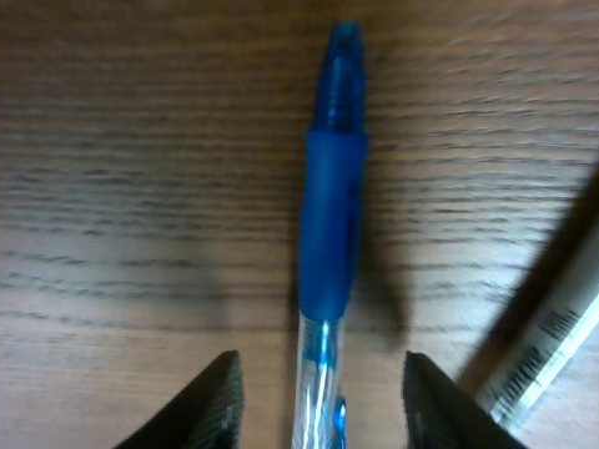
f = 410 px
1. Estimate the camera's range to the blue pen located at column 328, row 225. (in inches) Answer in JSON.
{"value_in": 3.1}
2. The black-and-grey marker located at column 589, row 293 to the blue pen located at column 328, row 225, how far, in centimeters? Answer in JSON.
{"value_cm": 5.4}
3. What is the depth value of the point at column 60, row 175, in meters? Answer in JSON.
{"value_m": 0.093}
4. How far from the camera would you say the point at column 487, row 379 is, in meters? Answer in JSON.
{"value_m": 0.102}
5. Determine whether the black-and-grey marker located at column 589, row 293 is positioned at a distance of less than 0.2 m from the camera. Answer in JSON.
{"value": true}
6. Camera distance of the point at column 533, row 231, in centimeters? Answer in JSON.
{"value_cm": 8.3}
